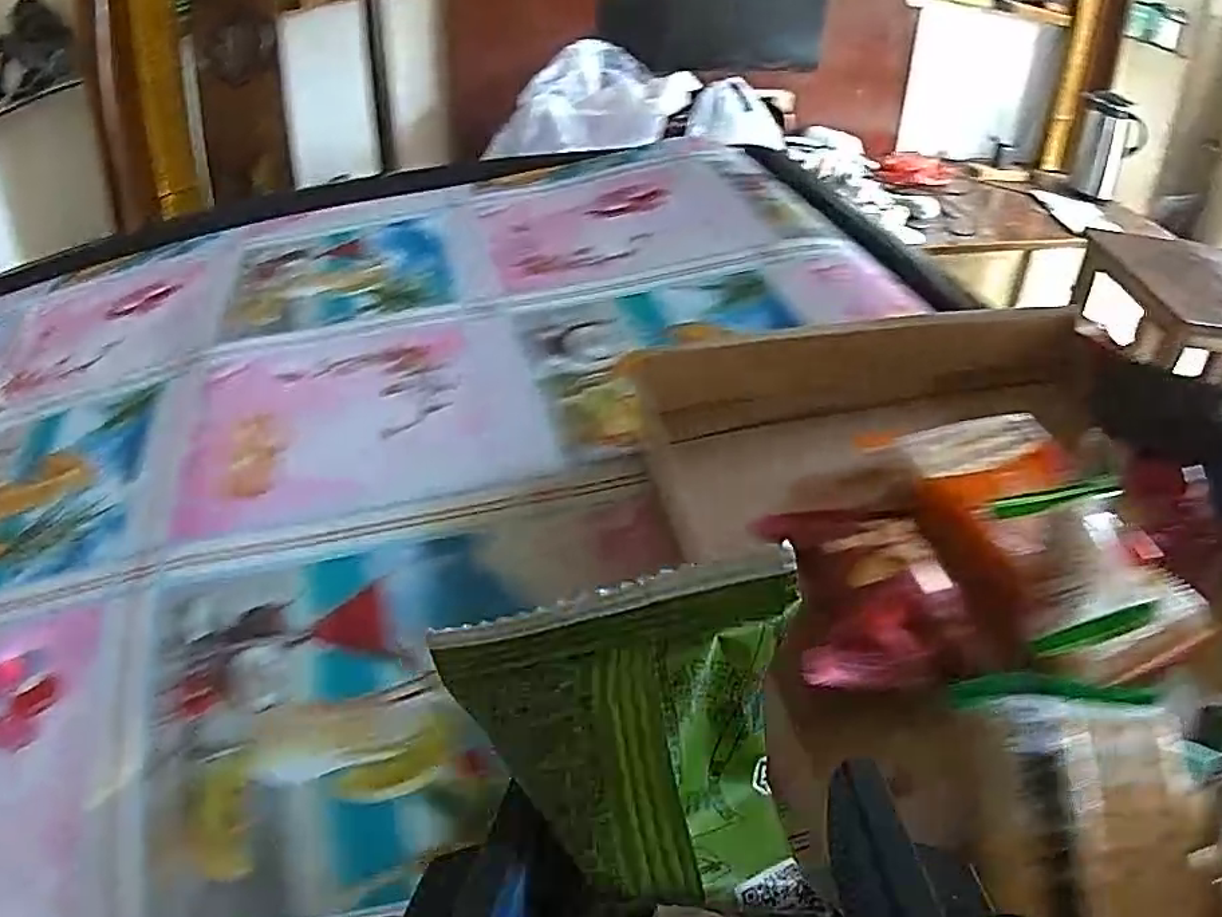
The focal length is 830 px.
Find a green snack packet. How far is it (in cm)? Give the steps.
Pixel: (625, 734)
Opposite edges: (609, 589), (637, 902)
Apparent size = √((637 - 609)² + (902 - 589)²) = 314 px
Physical size ≈ 4.0 cm
Depth = focal length · physical size / apparent size = 830 · 4.0 / 314 = 10.6 cm
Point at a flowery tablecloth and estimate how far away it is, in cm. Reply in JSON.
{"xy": [330, 456], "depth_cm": 29.2}
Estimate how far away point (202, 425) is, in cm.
30.0
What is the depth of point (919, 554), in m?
0.223
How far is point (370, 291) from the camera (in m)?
0.387
